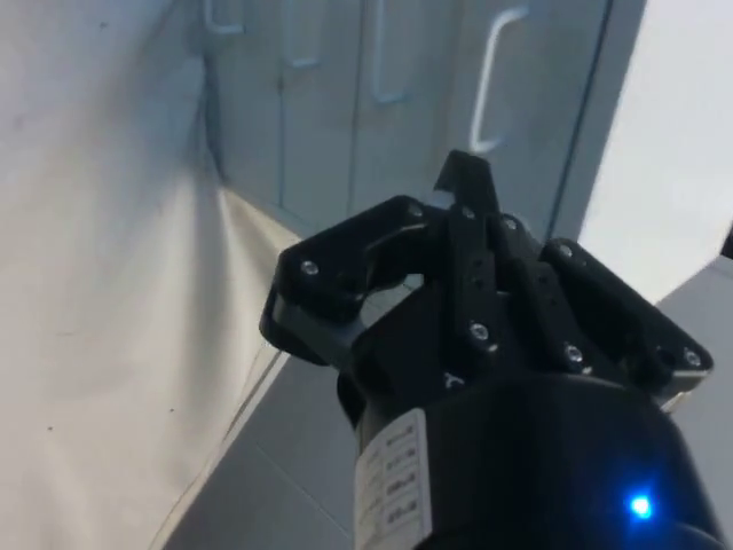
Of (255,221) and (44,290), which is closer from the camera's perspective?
(44,290)

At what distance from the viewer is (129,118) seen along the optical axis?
52.3 centimetres

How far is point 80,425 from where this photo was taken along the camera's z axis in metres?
0.634

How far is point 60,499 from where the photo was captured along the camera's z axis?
0.659 m

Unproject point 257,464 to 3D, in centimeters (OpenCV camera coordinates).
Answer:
(-24.1, 38.3, 150.7)

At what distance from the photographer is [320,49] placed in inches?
17.60

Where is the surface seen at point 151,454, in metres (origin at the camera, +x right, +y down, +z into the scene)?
(-0.223, 0.171, 0.719)

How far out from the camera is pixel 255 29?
489 mm

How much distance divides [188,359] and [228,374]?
6.1 centimetres

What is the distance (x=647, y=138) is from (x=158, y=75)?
352 mm

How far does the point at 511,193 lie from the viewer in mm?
374

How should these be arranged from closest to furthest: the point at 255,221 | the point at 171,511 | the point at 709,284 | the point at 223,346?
the point at 255,221
the point at 223,346
the point at 171,511
the point at 709,284

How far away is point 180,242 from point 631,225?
0.380 m

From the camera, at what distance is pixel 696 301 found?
1284 millimetres

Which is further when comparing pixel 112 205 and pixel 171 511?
pixel 171 511

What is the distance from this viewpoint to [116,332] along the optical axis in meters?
0.611

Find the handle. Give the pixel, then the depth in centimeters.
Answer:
(485,81), 35.1 centimeters

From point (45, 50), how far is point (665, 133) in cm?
38.7
